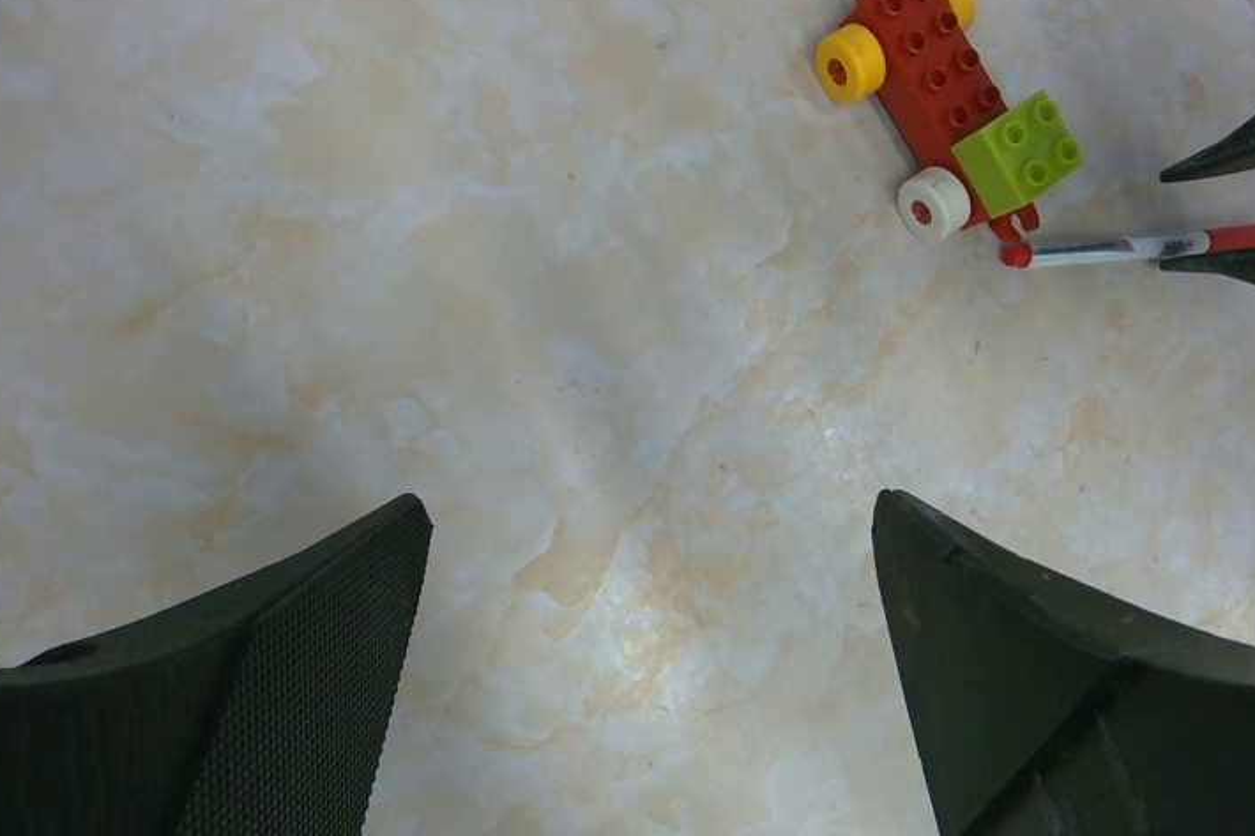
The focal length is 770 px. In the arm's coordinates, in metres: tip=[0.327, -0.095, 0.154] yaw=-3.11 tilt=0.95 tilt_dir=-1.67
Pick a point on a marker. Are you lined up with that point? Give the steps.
Marker: at (1151, 248)
Where the gripper would land, going straight down: (582, 490)
Error right in the picture ≈ 0.246 m
Error up in the picture ≈ 0.105 m
Picture right, in the arm's axes = (cos(yaw), sin(yaw)) = (cos(-3.11), sin(-3.11)) = (-1.000, -0.032)
Picture up, in the arm's axes = (-sin(yaw), cos(yaw)) = (0.032, -1.000)
Move = error right × picture right + error up × picture up = 0.246 × (-1.000, -0.032) + 0.105 × (0.032, -1.000) = (-0.243, -0.113) m
New position = tip + move = (0.327, -0.095) + (-0.243, -0.113) = (0.084, -0.208) m
Distance to move = √((-0.243)² + (-0.113)²) = 0.268 m
Lined up (within 0.02 m)? 0.268 ≥ 0.02, so no
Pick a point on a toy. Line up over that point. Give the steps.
Toy: at (1020, 154)
Where the gripper would land, going straight down: (582, 490)
Error right in the picture ≈ 0.152 m
Error up in the picture ≈ 0.122 m
Picture right, in the arm's axes = (cos(yaw), sin(yaw)) = (cos(-3.11), sin(-3.11)) = (-1.000, -0.032)
Picture up, in the arm's axes = (-sin(yaw), cos(yaw)) = (0.032, -1.000)
Move = error right × picture right + error up × picture up = 0.152 × (-1.000, -0.032) + 0.122 × (0.032, -1.000) = (-0.148, -0.127) m
New position = tip + move = (0.327, -0.095) + (-0.148, -0.127) = (0.179, -0.222) m
Distance to move = √((-0.148)² + (-0.127)²) = 0.195 m
Lined up to begin with (within 0.02 m)? 0.195 ≥ 0.02, so no
